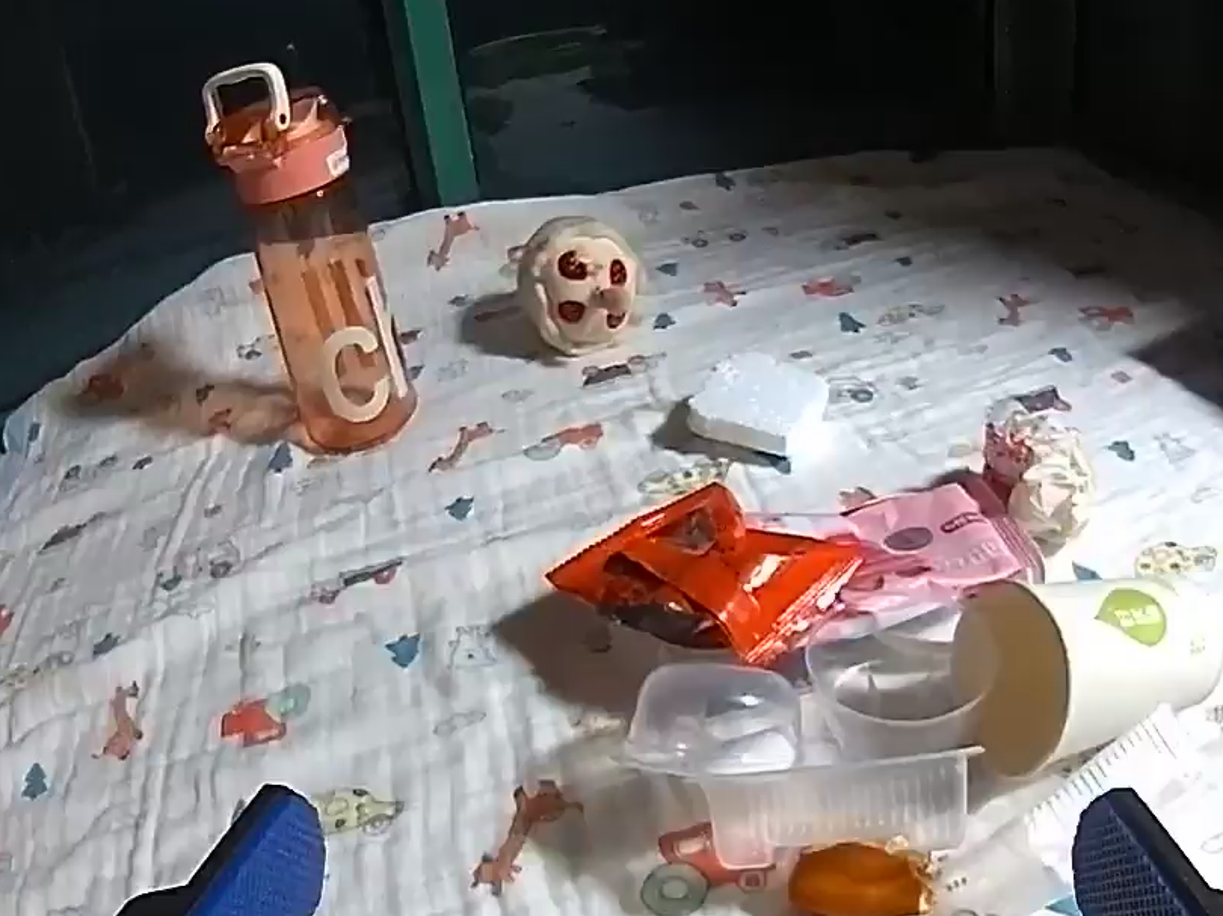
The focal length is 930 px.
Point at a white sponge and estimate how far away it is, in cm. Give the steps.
Pixel: (754, 399)
Edge pixels: (700, 386), (823, 418)
Size in pixels = √((823 − 700)² + (418 − 386)²) = 127 px
True size ≈ 6.7 cm
Distance from the camera = focal length × true size ÷ size in pixels = 930 × 6.7 ÷ 127 = 49.1 cm
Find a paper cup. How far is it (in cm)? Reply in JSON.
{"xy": [1072, 664], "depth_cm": 26.2}
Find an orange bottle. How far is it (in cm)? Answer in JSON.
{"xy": [284, 147], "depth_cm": 41.7}
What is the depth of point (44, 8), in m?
0.485
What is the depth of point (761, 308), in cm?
62.8
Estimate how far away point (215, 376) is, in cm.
64.1
